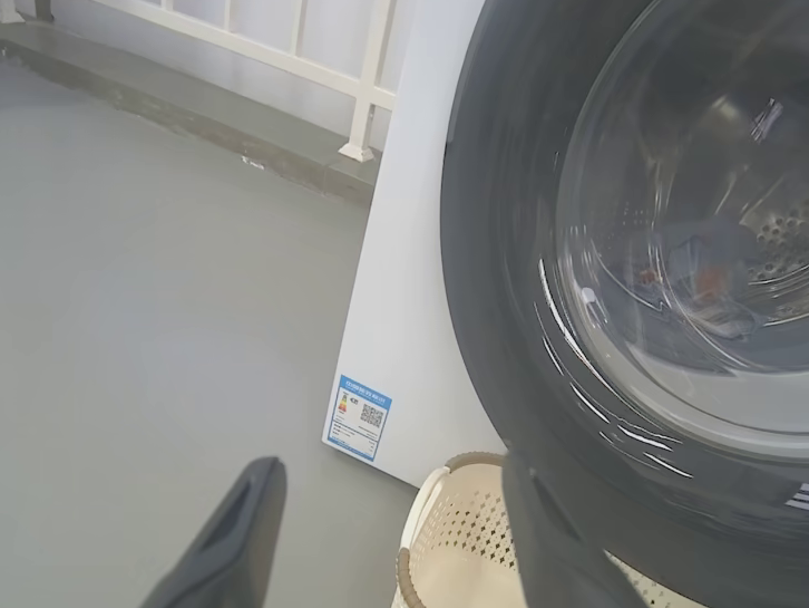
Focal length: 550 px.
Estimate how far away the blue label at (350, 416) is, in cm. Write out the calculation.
True size: about 6.2 cm
Edge pixels: (331, 411), (383, 427)
Size in pixels = sqrt((383 - 331)^2 + (427 - 411)^2) = 54 px
Distance from the camera = focal length * true size / size in pixels = 550 * 6.2 / 54 = 63.1 cm
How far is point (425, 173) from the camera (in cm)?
42.9
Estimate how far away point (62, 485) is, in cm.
48.9
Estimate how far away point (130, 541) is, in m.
0.470
